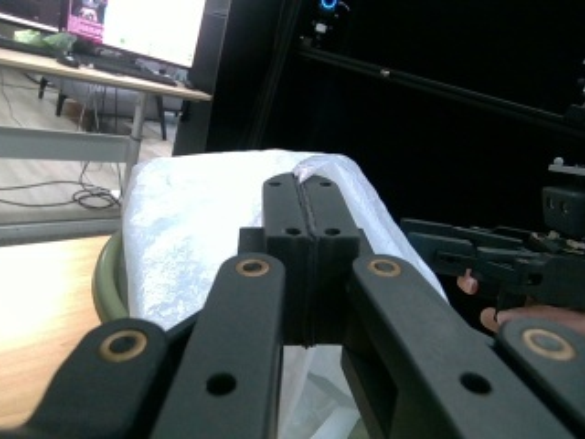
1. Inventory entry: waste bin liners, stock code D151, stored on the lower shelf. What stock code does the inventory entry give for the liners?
The stock code for the liners is D151.
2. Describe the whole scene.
A dark gripper with closed jaws is in front of a white plastic bag that lines a green container. A desk with a bright screen stands at the upper left, with cables on the floor below it. The background on the right is mostly black, with some dark mechanical parts at the edge.
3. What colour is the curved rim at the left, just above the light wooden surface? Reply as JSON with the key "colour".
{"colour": "green"}
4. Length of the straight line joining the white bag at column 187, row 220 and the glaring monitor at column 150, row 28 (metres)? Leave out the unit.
1.91
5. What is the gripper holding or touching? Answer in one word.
Bag
